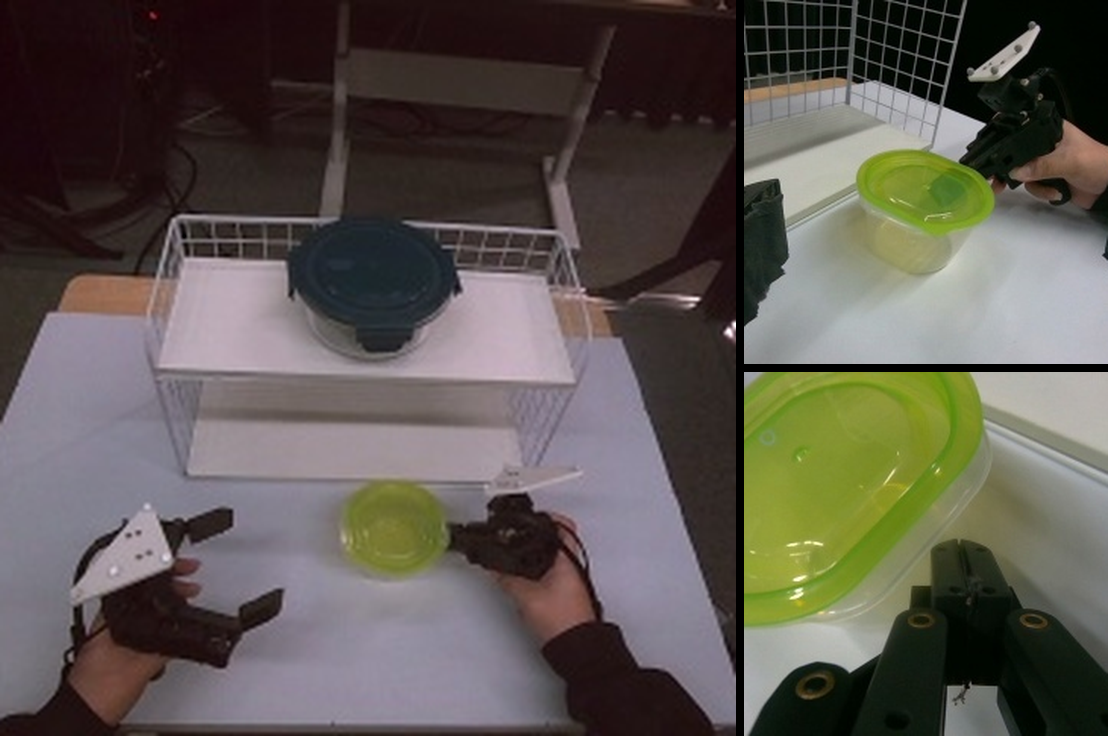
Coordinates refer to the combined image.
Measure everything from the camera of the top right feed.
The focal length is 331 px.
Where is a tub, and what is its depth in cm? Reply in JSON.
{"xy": [925, 197], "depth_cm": 28.3}
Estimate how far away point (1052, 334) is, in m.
0.232
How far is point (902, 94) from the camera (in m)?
0.611
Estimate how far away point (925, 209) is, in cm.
27.8
